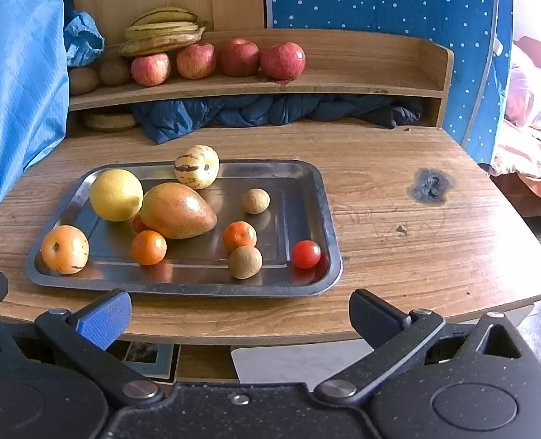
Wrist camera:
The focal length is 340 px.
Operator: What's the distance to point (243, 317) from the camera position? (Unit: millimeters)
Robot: 253 mm, roughly.
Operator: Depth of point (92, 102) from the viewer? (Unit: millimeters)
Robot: The camera is 456 mm from point (92, 102).
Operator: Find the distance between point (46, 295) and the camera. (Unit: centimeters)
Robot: 25.4 cm or so.
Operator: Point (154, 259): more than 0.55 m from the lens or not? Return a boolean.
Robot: False
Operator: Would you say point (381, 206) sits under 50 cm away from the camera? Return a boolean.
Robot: True
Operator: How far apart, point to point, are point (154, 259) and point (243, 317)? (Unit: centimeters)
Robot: Approximately 9.4 cm.
